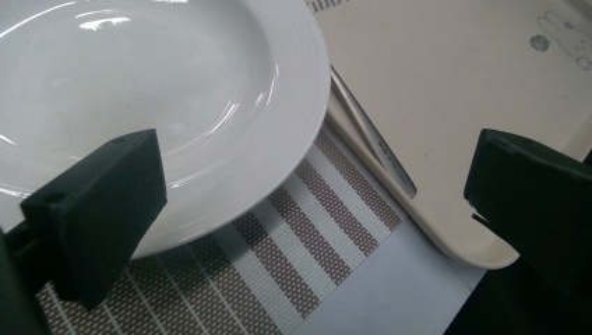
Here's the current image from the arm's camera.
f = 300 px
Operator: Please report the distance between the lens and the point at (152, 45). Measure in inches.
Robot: approximately 7.0 in
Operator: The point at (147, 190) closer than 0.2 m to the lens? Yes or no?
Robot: yes
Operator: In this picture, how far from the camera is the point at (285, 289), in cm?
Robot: approximately 14.3 cm
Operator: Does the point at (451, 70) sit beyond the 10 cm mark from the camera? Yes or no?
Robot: yes
